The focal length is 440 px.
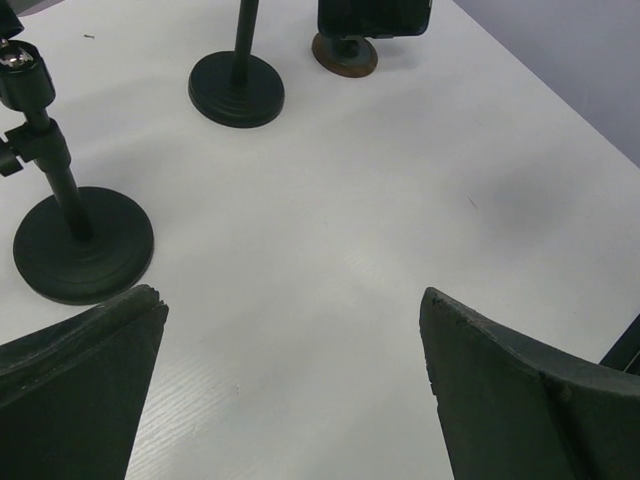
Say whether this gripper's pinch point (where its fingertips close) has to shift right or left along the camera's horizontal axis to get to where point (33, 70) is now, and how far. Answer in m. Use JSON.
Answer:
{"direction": "left", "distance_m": 0.138}

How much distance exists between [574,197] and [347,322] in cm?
37.7

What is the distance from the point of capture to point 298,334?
15.38 inches

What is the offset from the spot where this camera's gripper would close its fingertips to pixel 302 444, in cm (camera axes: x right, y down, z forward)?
(-0.4, 14.7, 19.7)

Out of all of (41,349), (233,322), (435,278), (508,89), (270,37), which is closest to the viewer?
(41,349)

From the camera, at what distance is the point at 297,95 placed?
0.538 meters

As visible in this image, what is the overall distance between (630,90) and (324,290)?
567 millimetres

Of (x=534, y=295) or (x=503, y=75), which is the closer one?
(x=534, y=295)

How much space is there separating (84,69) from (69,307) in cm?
28.1

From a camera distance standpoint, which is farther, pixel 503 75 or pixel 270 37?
pixel 503 75

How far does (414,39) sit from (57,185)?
55.8cm

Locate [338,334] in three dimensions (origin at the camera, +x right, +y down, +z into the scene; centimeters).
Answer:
(1.7, 8.7, 40.1)

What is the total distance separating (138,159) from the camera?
43.5cm

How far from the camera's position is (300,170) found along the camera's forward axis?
1.583ft

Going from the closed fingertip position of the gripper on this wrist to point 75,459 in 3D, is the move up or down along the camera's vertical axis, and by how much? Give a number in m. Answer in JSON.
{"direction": "down", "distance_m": 0.030}

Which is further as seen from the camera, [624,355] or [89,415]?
[624,355]

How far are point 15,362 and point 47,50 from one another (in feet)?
1.713

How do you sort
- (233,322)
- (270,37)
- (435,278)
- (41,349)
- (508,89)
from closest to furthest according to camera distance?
(41,349) → (233,322) → (435,278) → (270,37) → (508,89)

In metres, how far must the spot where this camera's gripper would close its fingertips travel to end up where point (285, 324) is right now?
0.250

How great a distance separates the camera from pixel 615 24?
62.5 centimetres

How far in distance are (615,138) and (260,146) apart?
22.18 inches

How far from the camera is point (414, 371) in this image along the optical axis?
403 millimetres

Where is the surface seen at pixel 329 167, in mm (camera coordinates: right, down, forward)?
(10, -82, 496)

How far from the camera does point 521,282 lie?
19.18 inches

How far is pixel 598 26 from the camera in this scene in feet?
2.103

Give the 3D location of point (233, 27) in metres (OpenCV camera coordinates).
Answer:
(-0.115, -0.281, 0.569)

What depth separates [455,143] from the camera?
57.0cm
